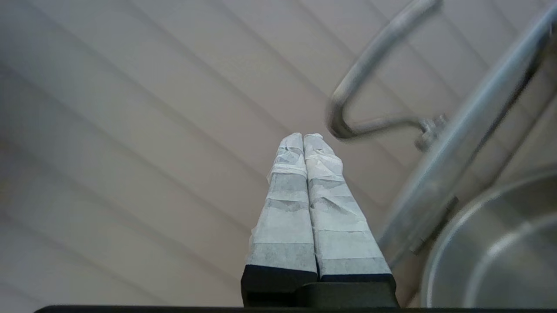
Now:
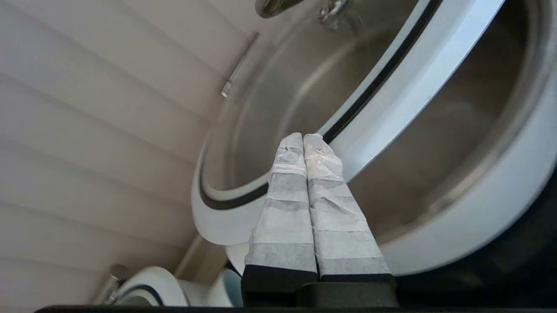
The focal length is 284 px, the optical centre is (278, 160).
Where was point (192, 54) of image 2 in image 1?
[368, 197]
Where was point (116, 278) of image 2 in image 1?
out of view
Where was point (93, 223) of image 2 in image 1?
out of view
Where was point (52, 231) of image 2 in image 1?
out of view
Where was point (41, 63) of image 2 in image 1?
[255, 209]
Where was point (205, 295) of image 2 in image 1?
out of view
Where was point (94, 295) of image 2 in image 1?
out of view
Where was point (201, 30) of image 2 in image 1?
[378, 177]
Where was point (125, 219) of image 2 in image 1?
out of view
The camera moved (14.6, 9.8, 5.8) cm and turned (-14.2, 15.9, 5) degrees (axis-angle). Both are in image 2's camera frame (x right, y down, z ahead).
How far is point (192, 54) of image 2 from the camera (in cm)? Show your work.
In image 1: (368, 197)
Lens distortion: small
Without the rotation = (368, 197) rotated by (14.2, -15.9, -5) degrees = (286, 122)
Parallax in x = 286 - 192 = 94 px
Pixels from centre = 286 - 278 = 8 px
Depth = (focal length · move right - pixels from centre · move ahead) / parallax = (284 · 14.6 - 8 · 5.8) / 94 = (4146.4 - 46.4) / 94 = 4100 / 94 = 43.6 cm
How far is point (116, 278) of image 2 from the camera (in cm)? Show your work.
In image 1: out of view, so can't triangulate
Depth by eye ≈ 42.3 cm
